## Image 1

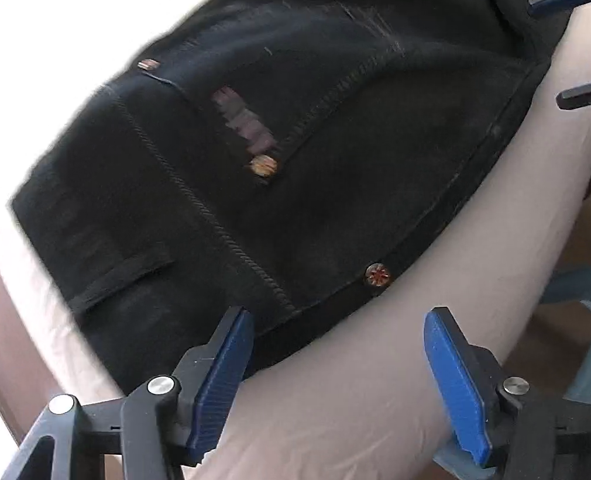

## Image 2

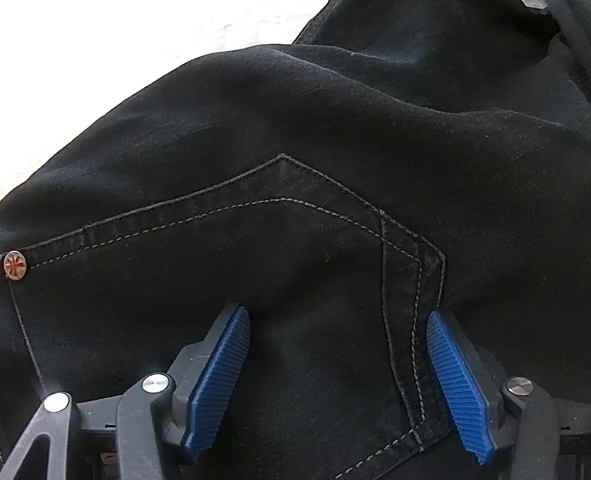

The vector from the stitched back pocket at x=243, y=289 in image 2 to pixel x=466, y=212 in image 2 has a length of 3.4 inches.
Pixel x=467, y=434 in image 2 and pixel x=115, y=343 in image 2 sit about 4.7 inches from each other.
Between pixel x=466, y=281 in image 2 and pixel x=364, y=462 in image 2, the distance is 2.9 inches.
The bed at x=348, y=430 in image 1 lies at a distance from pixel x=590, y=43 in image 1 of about 16.5 inches.
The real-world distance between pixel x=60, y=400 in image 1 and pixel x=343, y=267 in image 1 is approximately 6.4 inches.
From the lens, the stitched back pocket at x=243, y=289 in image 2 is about 5.0 inches away.
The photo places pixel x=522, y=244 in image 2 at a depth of 4.6 inches.
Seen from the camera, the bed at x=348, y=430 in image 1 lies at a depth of 7.6 inches.
